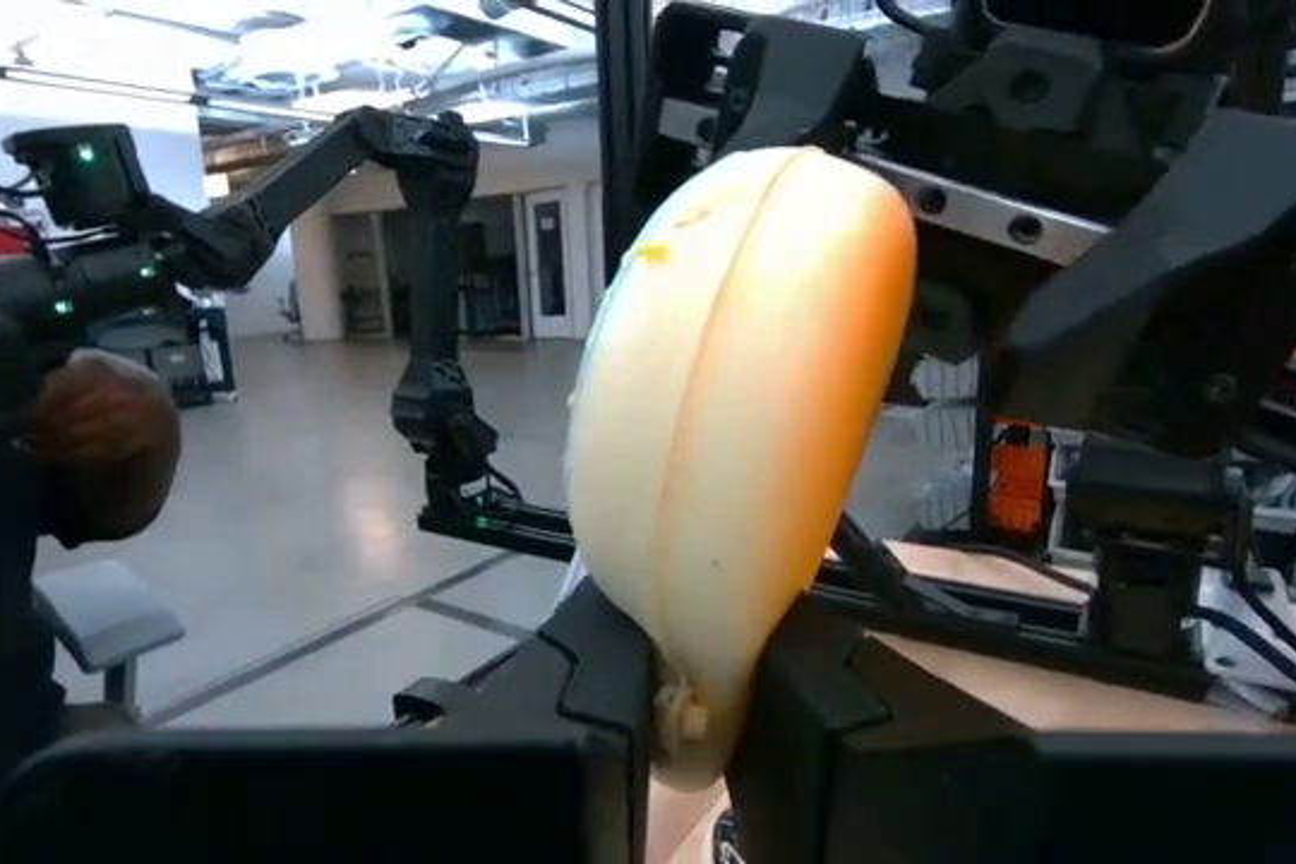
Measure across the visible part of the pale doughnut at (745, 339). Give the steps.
Physical size ≈ 3.1 cm
Edge pixels: (573, 401), (841, 505)
Apparent size = sqrt((841 - 573)^2 + (505 - 401)^2) = 287 px
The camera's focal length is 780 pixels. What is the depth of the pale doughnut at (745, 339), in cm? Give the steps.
Depth = focal length * physical size / apparent size = 780 * 3.1 / 287 = 8.4 cm
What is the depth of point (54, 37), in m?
3.641
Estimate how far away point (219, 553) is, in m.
3.143
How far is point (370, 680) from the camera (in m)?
2.176
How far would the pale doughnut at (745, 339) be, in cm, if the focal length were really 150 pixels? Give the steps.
Depth = focal length * physical size / apparent size = 150 * 3.1 / 287 = 1.6 cm
